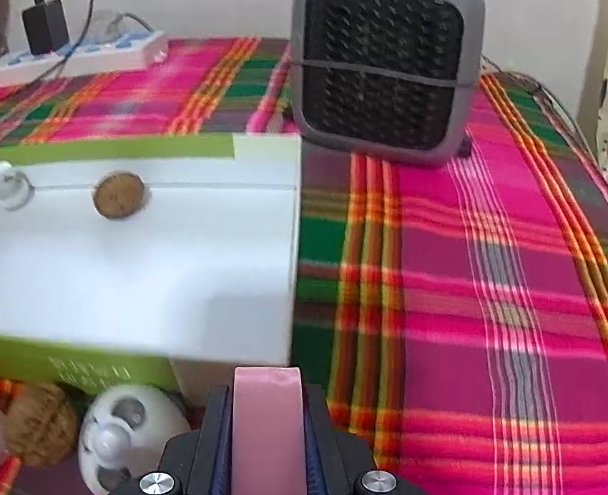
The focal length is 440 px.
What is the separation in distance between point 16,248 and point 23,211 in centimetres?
3.7

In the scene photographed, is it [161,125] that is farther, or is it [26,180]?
[161,125]

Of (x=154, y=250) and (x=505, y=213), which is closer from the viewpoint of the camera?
(x=154, y=250)

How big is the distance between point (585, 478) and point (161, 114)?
0.367m

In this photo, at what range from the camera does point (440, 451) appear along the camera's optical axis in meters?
0.147

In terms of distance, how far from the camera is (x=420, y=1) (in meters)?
0.211

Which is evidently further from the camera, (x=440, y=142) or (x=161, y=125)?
(x=161, y=125)

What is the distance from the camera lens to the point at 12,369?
0.487 feet

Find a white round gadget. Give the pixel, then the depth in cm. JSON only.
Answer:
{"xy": [128, 438], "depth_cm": 12.3}

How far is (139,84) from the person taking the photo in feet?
1.292

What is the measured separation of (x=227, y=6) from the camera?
1.771 feet

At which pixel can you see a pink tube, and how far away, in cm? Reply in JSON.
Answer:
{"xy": [265, 451], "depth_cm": 9.7}

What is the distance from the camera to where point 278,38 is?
1.670ft

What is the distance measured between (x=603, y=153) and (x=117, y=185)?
0.649m

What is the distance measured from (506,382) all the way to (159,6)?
2.044ft

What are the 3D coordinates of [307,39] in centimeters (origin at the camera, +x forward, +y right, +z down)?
(24.8, 0.4, -12.7)

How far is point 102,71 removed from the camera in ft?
1.397

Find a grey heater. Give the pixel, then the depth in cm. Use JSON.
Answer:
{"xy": [385, 65], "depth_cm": 24.1}

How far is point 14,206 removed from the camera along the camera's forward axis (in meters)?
0.239

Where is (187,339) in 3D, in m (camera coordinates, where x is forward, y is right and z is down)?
(0.178, -0.049, 0.039)
